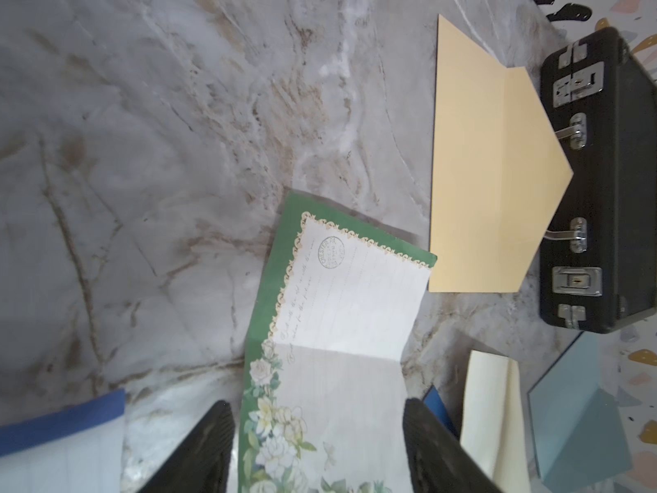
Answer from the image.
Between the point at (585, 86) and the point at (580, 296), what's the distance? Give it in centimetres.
20.0 centimeters

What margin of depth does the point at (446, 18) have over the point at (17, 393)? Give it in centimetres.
14.7 centimeters

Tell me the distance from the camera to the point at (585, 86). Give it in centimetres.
29.4 centimeters

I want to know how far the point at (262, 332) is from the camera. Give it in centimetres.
15.1 centimeters

